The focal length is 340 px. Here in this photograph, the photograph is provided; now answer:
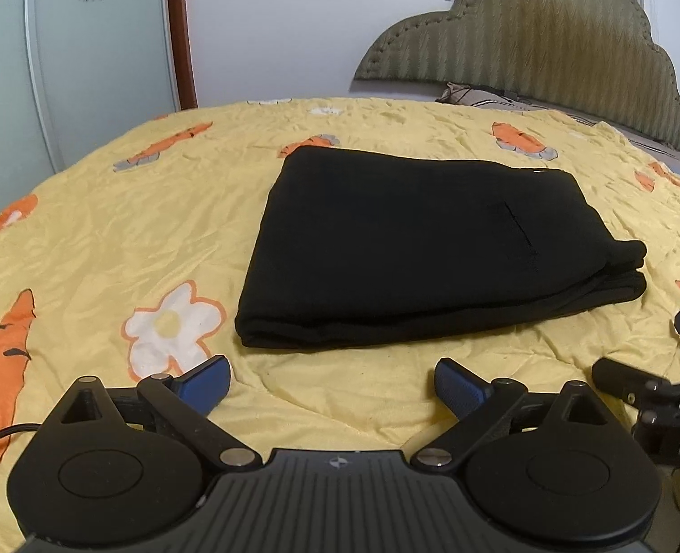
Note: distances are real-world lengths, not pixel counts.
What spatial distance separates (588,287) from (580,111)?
5.053ft

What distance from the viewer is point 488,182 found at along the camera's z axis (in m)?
0.252

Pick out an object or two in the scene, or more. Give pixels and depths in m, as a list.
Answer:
- pillow (484, 96): 0.957 m
- white wardrobe door (94, 46): 0.582 m
- yellow bedspread (116, 230): 0.250 m

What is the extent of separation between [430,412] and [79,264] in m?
0.271

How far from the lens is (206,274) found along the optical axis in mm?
197

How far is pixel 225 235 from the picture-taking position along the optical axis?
0.232 m

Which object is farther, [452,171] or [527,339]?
[452,171]

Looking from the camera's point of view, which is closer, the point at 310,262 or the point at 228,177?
the point at 310,262

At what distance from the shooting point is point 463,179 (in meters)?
0.256

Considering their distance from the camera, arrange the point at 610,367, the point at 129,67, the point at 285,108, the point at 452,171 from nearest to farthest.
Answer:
the point at 610,367, the point at 452,171, the point at 285,108, the point at 129,67

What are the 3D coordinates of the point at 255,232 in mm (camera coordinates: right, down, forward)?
(-60, -31, 234)

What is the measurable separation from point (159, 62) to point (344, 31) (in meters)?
0.721

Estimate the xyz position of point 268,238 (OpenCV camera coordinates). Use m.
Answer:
(-0.043, -0.023, 0.196)

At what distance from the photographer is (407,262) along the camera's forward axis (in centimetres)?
16.9

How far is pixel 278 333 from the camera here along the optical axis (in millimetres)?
146

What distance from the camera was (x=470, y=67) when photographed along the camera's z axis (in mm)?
1098

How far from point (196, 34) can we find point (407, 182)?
4.619ft

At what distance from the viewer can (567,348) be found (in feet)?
0.494
